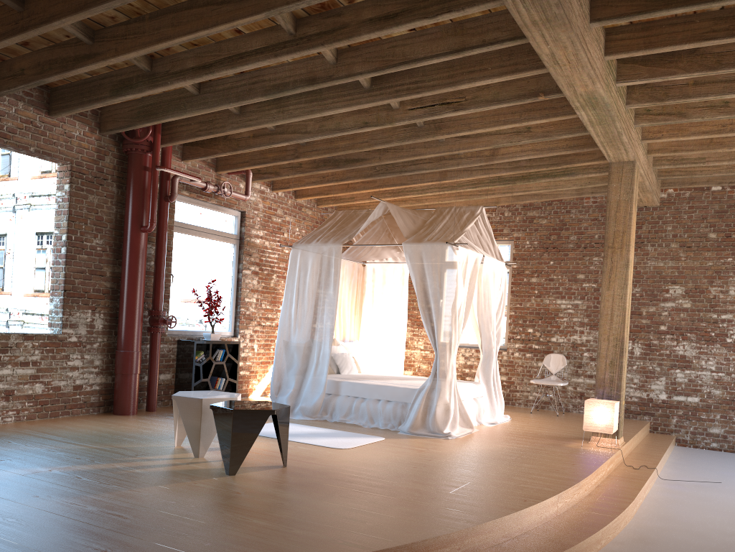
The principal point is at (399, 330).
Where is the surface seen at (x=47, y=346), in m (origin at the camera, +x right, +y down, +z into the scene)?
(-3.63, 0.16, 6.54)

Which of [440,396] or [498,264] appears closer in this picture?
[440,396]

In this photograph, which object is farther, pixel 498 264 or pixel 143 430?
pixel 498 264

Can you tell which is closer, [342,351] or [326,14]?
[326,14]

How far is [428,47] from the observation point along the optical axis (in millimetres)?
5098

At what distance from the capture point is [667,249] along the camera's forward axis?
30.1 feet

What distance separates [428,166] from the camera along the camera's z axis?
8325 mm

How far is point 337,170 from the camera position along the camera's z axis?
8355 mm

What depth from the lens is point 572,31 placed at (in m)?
4.10

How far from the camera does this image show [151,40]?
4896 millimetres

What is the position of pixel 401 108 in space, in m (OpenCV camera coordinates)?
(0.02, -2.29, 6.53)

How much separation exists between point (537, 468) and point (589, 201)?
552cm

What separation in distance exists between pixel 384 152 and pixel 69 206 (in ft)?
12.0

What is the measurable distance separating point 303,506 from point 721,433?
7.01 meters

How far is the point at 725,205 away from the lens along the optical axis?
8.85m

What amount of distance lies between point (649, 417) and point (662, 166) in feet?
11.7

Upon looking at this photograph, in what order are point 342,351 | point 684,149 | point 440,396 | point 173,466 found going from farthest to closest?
point 342,351
point 684,149
point 440,396
point 173,466

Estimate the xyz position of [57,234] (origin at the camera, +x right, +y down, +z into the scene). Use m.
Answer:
(-3.65, -1.02, 6.74)

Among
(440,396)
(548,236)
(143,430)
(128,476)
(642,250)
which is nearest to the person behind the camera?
(128,476)

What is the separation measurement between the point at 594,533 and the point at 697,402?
5498 millimetres

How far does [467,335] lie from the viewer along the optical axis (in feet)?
35.0

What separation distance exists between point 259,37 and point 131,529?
12.8ft

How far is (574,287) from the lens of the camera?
9774 millimetres
